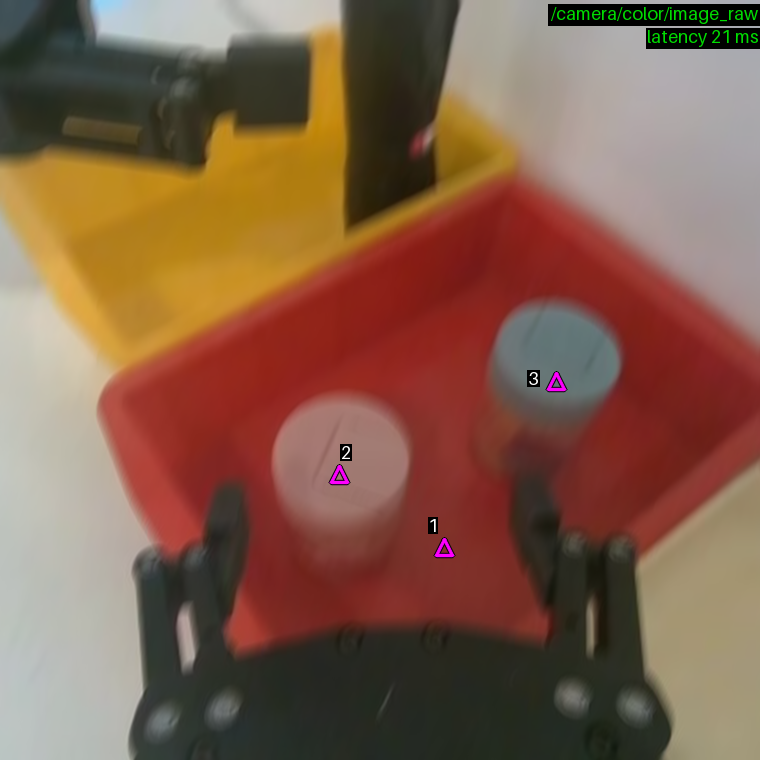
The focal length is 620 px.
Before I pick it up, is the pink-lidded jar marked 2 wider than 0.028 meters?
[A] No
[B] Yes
B

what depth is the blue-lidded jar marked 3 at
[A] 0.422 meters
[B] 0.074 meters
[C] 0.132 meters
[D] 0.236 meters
D

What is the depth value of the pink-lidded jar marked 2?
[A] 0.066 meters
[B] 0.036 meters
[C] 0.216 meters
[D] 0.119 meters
C

